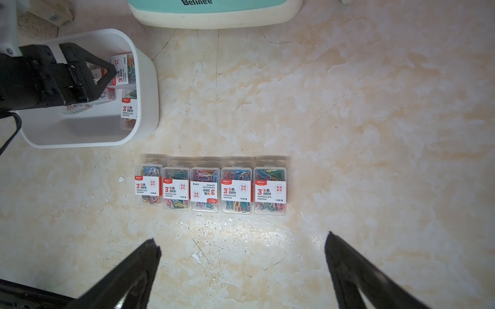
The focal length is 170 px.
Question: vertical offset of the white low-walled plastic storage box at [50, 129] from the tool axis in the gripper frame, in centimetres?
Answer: down: 3 centimetres

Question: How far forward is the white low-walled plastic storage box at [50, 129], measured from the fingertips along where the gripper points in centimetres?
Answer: 25 centimetres

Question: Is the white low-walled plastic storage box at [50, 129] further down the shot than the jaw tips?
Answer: no

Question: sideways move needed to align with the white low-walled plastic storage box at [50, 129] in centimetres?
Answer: left: 37 centimetres

